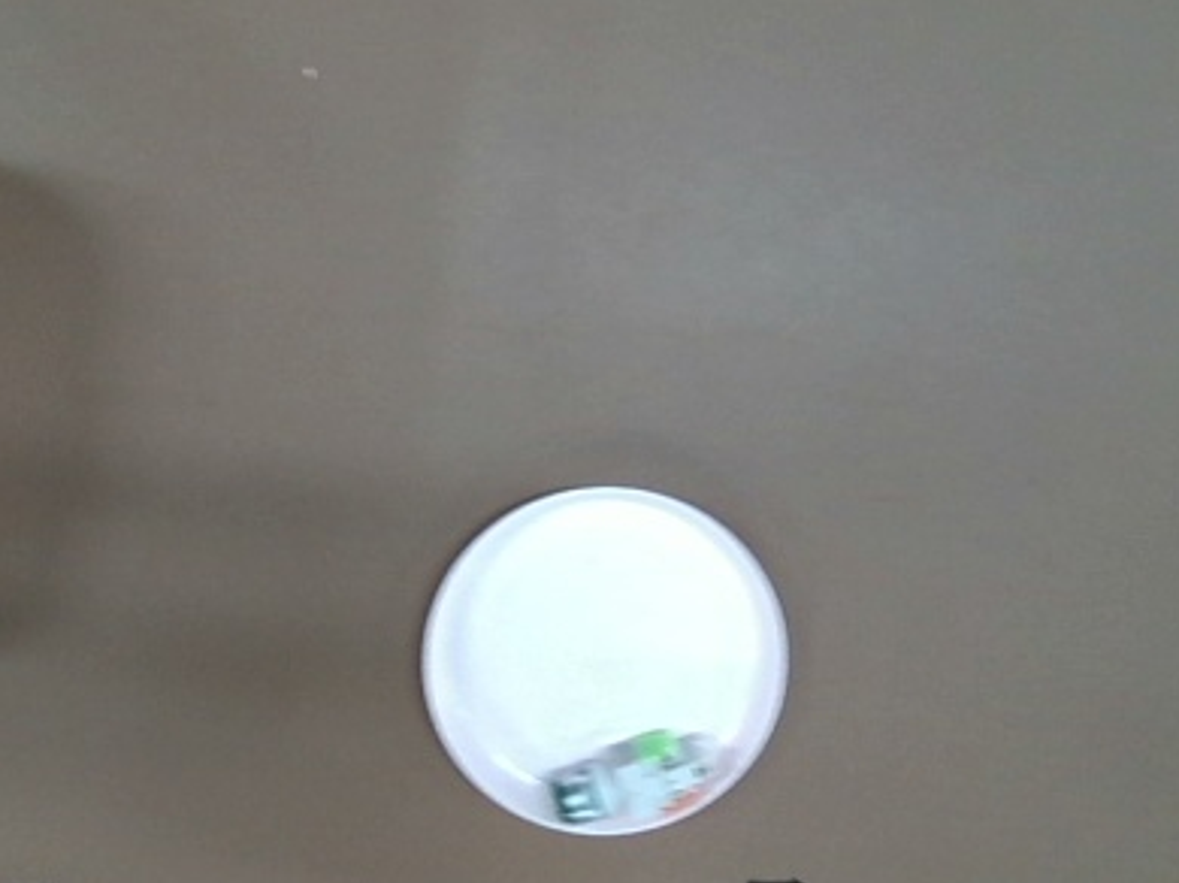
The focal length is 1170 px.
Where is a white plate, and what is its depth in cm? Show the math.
Pixel: (603, 615)
Endpoints: (424, 660), (787, 660)
Size in pixels = 787 - 424 = 363 px
True size ~ 18.8 cm
Depth = focal length * true size / size in pixels = 1170 * 18.8 / 363 = 60.6 cm
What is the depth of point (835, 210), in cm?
59.0
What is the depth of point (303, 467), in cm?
61.1
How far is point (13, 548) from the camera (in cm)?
61.9
